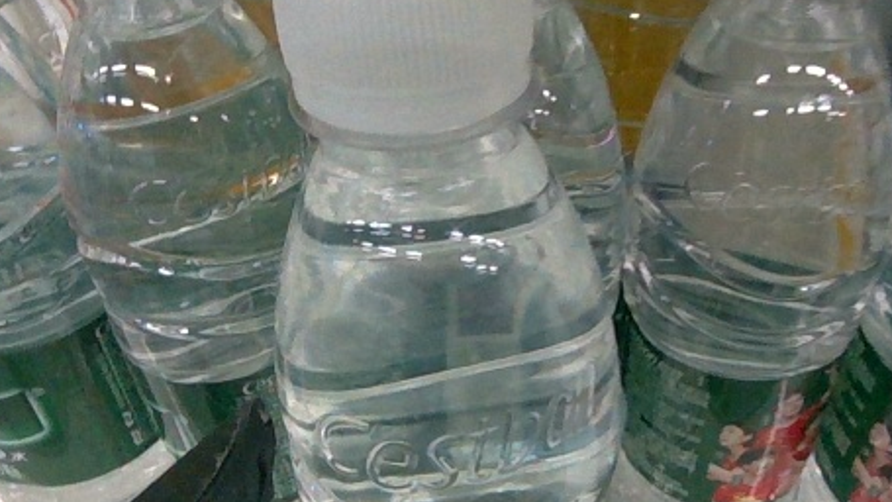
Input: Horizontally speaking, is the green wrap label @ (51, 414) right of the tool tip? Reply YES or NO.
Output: NO.
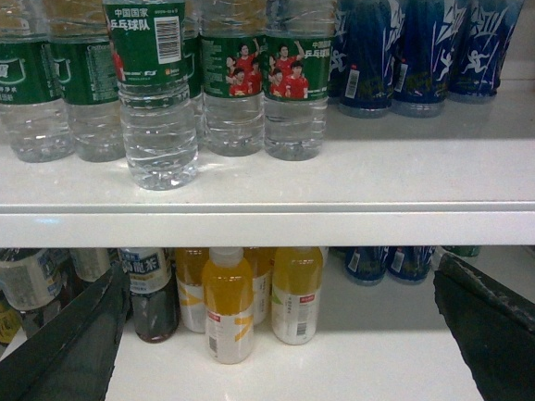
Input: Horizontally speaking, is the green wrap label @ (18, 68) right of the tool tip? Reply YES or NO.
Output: NO.
